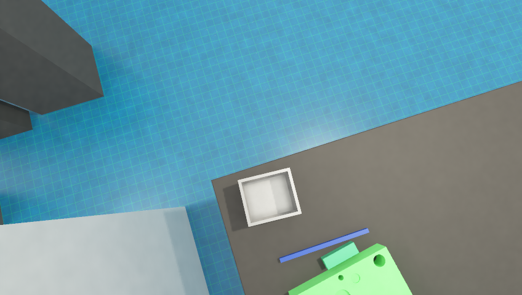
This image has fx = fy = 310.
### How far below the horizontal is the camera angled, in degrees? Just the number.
80

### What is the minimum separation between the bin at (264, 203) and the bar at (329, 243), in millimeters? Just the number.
80

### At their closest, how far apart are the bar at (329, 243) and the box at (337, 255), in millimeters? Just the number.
6

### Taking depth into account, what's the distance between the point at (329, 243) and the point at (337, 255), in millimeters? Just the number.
29

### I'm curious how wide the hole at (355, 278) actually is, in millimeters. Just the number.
18

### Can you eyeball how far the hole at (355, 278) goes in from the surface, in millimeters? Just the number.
3

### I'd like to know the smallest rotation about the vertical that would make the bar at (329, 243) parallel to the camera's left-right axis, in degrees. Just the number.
18

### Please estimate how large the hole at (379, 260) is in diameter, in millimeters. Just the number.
24

